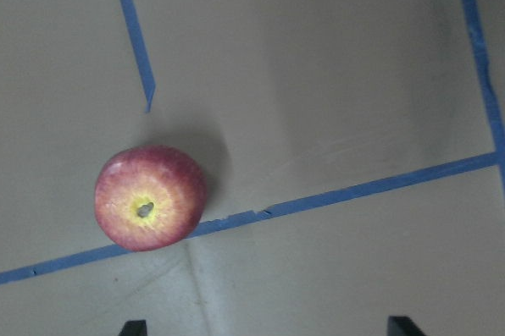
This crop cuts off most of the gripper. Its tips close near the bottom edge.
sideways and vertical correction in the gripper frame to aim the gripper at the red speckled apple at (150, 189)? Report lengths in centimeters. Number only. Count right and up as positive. (-7, 5)
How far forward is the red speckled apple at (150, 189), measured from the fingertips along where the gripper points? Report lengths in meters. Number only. 0.09
